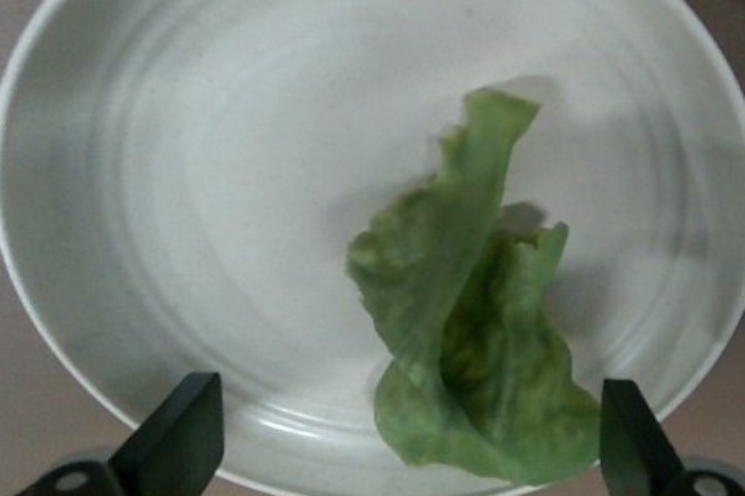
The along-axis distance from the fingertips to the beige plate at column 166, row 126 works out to 0.5 inches.
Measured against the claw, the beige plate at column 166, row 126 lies left.
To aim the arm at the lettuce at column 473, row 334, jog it 0.6 inches right and 0.7 inches up.
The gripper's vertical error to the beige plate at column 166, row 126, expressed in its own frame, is 2.8 inches up.
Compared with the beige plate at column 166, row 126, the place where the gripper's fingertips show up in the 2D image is lower.
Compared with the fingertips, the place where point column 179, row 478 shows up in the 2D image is lower.
